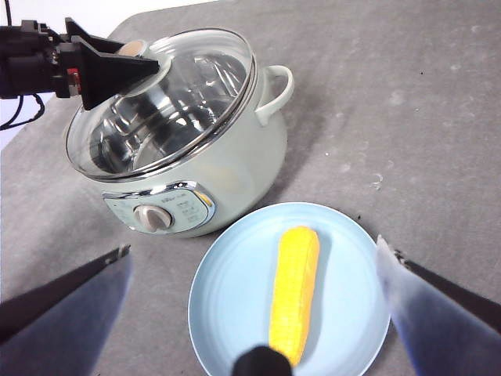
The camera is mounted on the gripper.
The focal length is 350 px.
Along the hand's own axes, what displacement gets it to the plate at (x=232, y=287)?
left 26 millimetres; down 168 millimetres; forward 201 millimetres
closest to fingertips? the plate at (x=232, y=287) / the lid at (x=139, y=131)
the plate
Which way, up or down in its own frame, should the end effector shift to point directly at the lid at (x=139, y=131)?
down
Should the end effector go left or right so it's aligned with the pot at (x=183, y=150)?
left
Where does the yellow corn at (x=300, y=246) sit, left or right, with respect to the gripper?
right
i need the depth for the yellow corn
about 346 millimetres
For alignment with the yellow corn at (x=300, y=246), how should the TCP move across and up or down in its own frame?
right 43 millimetres; down 107 millimetres
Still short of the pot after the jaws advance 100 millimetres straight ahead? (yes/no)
yes
